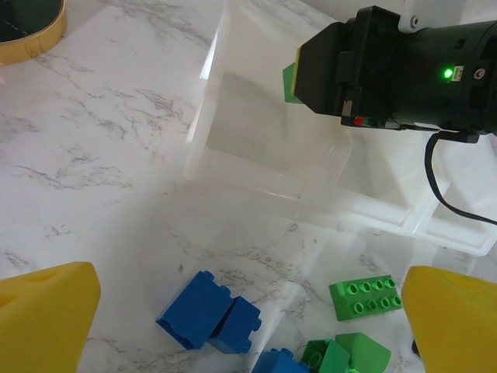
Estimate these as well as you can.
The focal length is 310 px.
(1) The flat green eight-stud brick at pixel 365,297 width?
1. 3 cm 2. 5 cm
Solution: 1
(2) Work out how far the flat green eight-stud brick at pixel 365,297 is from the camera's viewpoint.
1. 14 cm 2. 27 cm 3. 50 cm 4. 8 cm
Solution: 2
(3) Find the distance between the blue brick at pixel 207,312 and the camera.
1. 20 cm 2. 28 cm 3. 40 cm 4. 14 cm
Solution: 1
